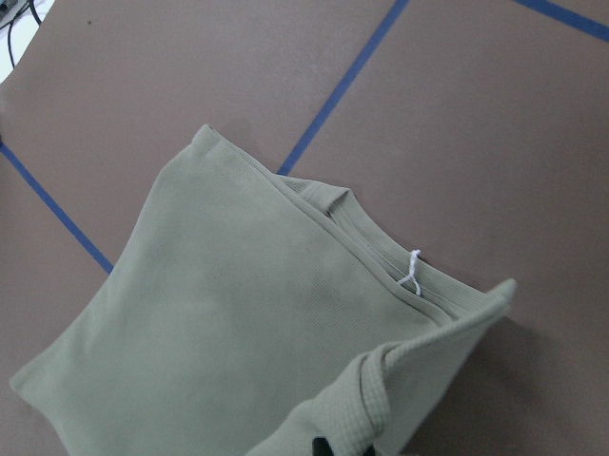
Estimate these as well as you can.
Is point (99, 201) at less than 9 inches from the camera? (Y/N)
N
Say the depth of point (574, 123). [inches]
11.8 inches
Okay, point (580, 204) versus point (108, 182): which one's closer to the camera?
point (580, 204)
How far from the camera would you say point (57, 389) is (inches)?
17.5 inches
For this image, determine the depth of point (469, 42). [inches]
13.3 inches
Distance of point (147, 48) from camera < 30 inches? (Y/N)
Y
